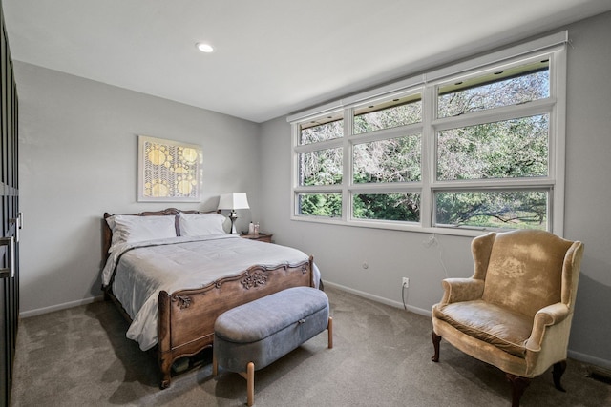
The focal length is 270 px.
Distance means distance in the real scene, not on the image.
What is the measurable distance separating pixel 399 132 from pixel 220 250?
2394 millimetres

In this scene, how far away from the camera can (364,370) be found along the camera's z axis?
2.00 metres

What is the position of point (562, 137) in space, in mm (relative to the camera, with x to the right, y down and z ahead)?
(2041, -522, 2168)

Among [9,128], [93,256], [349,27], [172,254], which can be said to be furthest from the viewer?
[93,256]

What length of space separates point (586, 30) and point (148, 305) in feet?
12.4

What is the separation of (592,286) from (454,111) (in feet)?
6.10

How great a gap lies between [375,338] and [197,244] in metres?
2.11

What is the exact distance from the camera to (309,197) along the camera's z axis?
4289 mm

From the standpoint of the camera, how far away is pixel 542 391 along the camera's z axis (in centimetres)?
179

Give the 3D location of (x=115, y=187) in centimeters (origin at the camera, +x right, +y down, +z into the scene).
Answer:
(-234, -20, 337)

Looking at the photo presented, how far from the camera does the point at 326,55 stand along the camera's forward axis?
2.64 meters

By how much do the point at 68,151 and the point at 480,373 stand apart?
4411 mm

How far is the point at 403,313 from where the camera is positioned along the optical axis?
2971 millimetres

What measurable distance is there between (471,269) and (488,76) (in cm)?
184

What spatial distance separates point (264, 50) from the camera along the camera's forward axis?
2.56 meters

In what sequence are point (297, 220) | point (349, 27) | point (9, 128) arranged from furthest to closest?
point (297, 220)
point (349, 27)
point (9, 128)

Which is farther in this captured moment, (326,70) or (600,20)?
(326,70)

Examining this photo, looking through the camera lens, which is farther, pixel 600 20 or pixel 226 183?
pixel 226 183

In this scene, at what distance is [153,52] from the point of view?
2.59m

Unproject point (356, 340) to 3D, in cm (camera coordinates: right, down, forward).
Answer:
(45, 121, 240)

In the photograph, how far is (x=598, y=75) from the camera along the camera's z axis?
2.04 m

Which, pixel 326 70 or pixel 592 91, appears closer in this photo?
pixel 592 91

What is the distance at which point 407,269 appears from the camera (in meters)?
3.04
